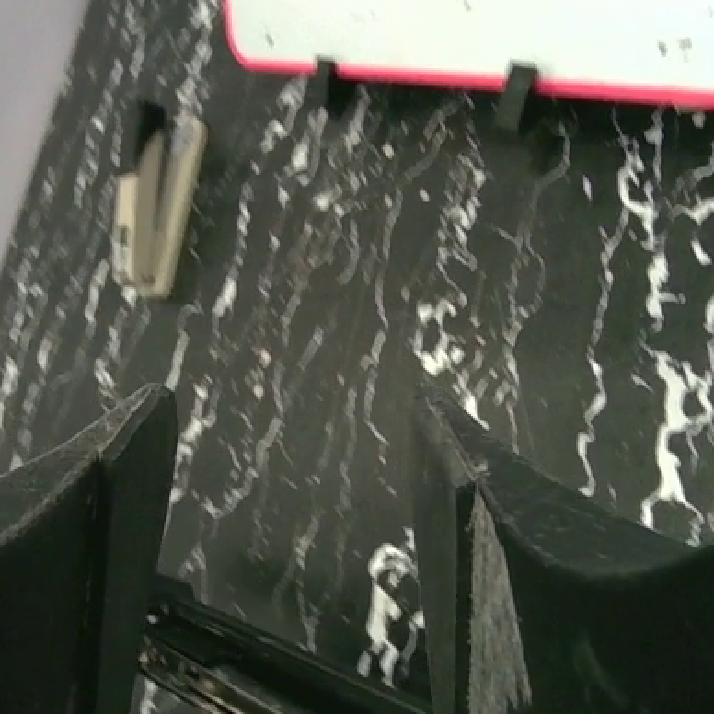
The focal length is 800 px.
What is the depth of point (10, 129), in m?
0.871
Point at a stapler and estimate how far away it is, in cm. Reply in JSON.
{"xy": [162, 148], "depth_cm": 62.3}
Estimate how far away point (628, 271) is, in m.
0.372
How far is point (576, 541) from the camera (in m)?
0.073
